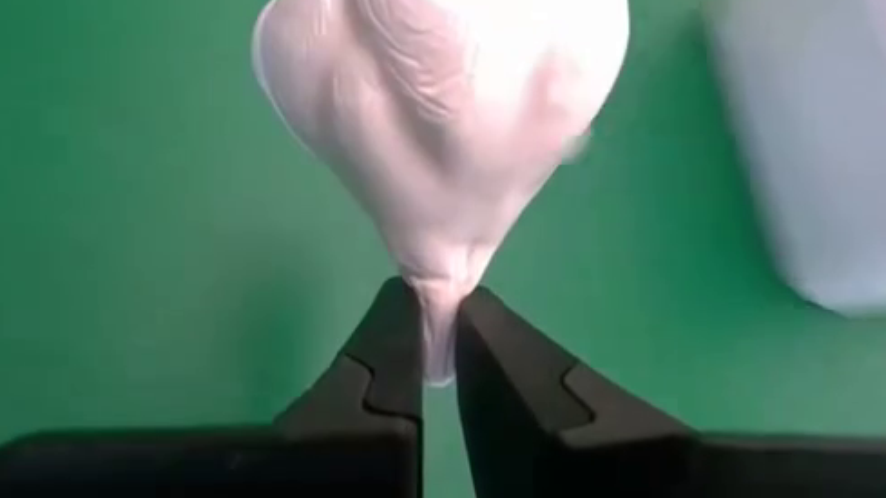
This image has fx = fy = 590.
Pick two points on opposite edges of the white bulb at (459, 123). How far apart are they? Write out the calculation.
Real span ≈ 5.4 cm
Edge pixels: (346, 187), (628, 28)
Apparent span = √((628 − 346)² + (187 − 28)²) = 324 px
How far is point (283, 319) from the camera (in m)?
0.198
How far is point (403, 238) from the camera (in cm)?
9.8
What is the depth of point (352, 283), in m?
0.209
